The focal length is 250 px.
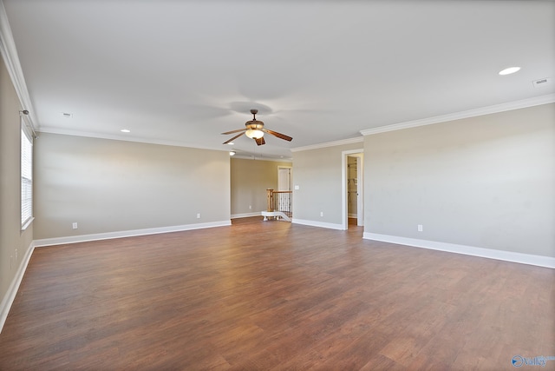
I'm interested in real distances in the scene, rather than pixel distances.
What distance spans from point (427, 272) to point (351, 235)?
2.65m

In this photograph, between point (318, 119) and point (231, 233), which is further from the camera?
point (231, 233)

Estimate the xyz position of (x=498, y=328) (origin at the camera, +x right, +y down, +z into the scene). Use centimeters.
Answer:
(191, 124, 218)

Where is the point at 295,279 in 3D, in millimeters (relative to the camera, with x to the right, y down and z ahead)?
(237, 1246, 3348)

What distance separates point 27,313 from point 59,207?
152 inches

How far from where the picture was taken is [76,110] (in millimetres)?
4281

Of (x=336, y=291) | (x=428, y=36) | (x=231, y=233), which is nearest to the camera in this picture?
(x=428, y=36)

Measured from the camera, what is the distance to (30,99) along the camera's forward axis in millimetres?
3703

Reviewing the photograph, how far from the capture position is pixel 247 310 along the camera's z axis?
2525 millimetres

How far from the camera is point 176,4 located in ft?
5.87

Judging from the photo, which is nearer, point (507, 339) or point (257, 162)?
point (507, 339)

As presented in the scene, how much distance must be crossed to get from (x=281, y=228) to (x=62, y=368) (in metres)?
6.08

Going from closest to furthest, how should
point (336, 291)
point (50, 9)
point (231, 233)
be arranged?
point (50, 9)
point (336, 291)
point (231, 233)

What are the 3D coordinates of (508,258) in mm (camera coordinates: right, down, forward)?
(3742, 1179, 4074)

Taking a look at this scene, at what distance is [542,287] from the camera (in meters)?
3.04

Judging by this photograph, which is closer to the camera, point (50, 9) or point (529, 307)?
point (50, 9)

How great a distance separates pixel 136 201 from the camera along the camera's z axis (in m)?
6.56

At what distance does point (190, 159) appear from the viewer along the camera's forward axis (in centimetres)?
755

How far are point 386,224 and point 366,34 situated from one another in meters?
4.40

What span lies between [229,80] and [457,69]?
2.63 metres

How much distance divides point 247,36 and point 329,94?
1672 mm

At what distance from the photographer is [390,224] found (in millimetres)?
5535

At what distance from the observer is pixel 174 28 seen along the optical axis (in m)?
2.06
